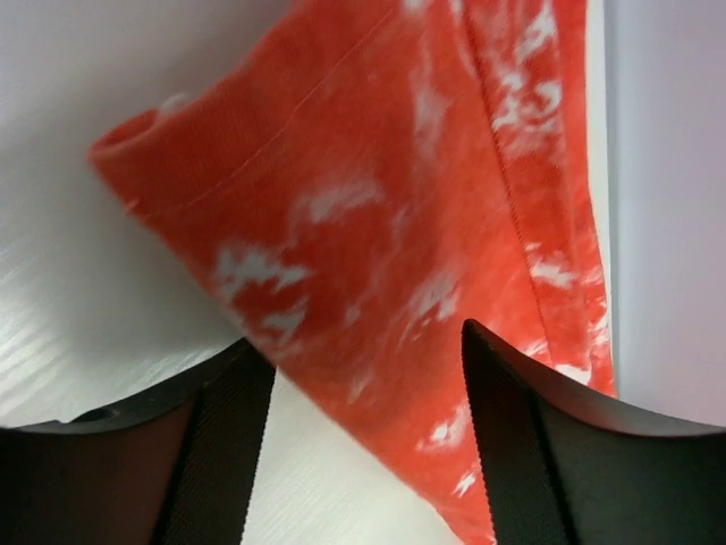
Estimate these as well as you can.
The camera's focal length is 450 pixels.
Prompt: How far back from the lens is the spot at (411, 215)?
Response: The spot at (411, 215) has a depth from the camera of 14.3 cm.

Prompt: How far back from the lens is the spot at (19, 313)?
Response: The spot at (19, 313) has a depth from the camera of 10.3 cm.

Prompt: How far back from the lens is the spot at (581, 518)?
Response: The spot at (581, 518) has a depth from the camera of 6.7 cm.

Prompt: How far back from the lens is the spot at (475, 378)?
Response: The spot at (475, 378) has a depth from the camera of 12.7 cm.

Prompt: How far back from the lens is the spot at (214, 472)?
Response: The spot at (214, 472) has a depth from the camera of 9.2 cm.

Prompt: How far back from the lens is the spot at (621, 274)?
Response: The spot at (621, 274) has a depth from the camera of 33.5 cm.

